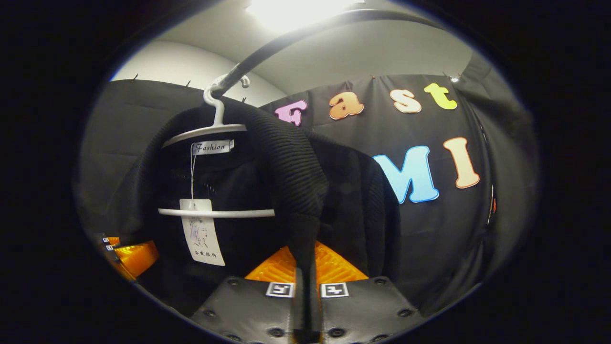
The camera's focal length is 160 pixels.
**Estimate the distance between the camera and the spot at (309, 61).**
I'd estimate 152.3 centimetres.

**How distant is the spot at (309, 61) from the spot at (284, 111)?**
roughly 130.9 centimetres

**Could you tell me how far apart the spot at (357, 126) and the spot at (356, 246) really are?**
Close to 80.7 centimetres.

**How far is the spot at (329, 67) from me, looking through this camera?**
Close to 164.6 centimetres.

